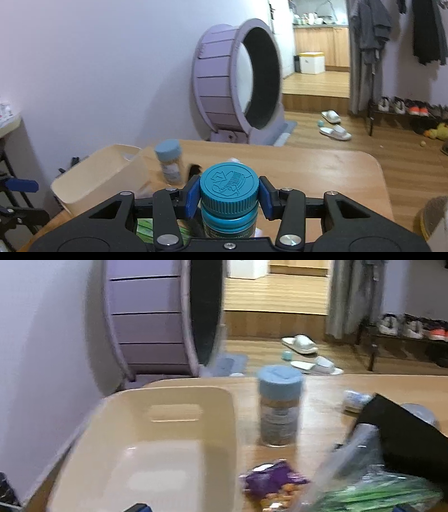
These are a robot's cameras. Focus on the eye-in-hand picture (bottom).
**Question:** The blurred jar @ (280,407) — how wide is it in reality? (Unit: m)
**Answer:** About 0.043 meters.

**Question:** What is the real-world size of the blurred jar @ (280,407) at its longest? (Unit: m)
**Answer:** About 0.089 meters.

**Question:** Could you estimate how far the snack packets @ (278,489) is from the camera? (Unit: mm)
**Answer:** About 326 millimeters.

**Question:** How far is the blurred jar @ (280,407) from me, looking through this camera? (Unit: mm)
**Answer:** About 379 millimeters.

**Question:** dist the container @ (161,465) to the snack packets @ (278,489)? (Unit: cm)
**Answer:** About 12.7 centimeters.

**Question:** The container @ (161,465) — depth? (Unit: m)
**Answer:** About 0.364 meters.

